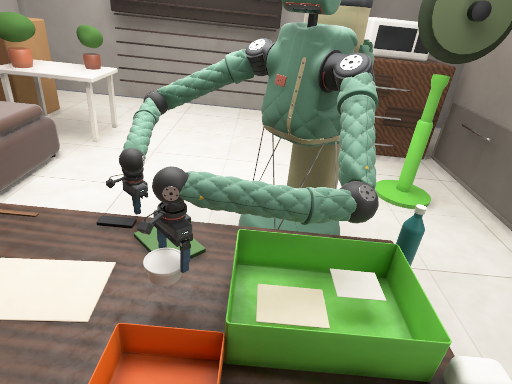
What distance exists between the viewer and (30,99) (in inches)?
121.93

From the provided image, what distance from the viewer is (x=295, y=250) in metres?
1.08

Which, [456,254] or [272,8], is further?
[272,8]

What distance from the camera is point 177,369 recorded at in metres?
0.77

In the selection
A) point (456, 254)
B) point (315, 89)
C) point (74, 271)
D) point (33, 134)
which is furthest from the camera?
point (33, 134)

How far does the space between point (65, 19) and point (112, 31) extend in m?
0.54

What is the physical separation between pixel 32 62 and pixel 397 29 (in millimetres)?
2956

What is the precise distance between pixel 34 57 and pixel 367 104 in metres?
3.25

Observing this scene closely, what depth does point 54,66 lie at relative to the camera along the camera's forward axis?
283.6cm

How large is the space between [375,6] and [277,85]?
3089mm

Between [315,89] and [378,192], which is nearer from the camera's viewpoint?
[315,89]

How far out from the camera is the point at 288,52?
53.27 inches

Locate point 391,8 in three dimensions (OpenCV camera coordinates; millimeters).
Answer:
(1497, -2027, 3752)

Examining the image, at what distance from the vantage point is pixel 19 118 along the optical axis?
7.152 feet

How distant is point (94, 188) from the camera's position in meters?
2.20

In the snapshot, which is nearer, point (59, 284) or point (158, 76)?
point (59, 284)

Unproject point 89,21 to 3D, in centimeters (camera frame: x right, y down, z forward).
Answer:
(-191.5, -196.2, 390.7)

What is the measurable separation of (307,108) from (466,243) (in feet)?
4.69

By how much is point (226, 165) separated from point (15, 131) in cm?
141.6

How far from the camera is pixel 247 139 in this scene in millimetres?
3297

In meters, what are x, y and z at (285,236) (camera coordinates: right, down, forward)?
(0.091, 0.138, 1.052)

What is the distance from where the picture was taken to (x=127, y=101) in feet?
13.38

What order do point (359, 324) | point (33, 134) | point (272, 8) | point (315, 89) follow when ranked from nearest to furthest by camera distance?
point (359, 324) < point (315, 89) < point (33, 134) < point (272, 8)
